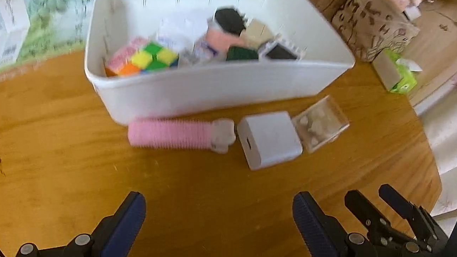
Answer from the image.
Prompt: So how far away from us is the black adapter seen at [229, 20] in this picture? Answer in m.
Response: Approximately 0.302m.

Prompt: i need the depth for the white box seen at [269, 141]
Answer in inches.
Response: Estimated at 8.5in.

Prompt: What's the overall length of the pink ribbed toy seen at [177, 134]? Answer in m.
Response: Around 0.104m long.

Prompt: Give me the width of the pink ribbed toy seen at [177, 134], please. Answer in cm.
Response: Somewhere near 2.8cm.

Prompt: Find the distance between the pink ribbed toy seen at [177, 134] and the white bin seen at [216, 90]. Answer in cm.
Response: Looks like 5.6cm.

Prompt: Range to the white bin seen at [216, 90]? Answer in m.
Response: About 0.203m from the camera.

